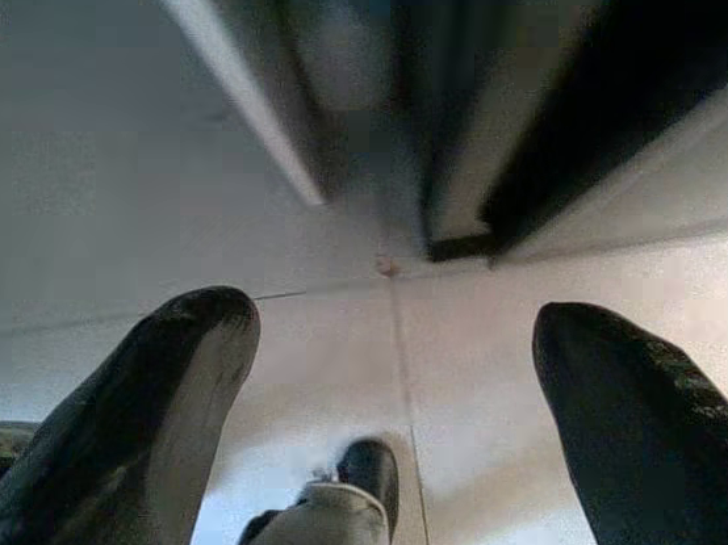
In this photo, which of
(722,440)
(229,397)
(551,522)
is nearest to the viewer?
(722,440)

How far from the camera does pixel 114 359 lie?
0.070m

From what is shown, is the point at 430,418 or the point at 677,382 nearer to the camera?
the point at 677,382

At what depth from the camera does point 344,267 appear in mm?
636

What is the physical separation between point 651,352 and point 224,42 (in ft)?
0.971

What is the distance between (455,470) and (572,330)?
1.833ft

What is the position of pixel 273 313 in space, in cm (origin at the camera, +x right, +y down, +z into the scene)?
(-10.9, 4.9, 63.8)

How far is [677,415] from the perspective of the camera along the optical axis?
0.066 meters

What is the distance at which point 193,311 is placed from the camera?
0.080 metres

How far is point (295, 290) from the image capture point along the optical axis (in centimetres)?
63.8

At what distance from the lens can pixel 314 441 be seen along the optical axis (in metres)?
0.619

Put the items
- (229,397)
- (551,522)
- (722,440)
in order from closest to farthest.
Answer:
(722,440), (229,397), (551,522)

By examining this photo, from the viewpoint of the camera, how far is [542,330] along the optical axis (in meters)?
0.103

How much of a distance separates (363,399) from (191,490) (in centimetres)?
55.8

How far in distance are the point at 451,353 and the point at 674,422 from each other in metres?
0.560

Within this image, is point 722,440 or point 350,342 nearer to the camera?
point 722,440

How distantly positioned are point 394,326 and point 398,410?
9.7cm

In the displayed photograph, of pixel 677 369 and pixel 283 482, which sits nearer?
pixel 677 369

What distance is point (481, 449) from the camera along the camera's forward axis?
601mm

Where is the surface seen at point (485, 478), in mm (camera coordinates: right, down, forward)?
(135, 230, 596)

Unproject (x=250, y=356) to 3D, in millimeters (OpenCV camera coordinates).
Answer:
(-22, 16, 104)

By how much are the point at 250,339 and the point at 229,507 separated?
0.596 meters

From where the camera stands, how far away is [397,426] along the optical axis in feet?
2.015
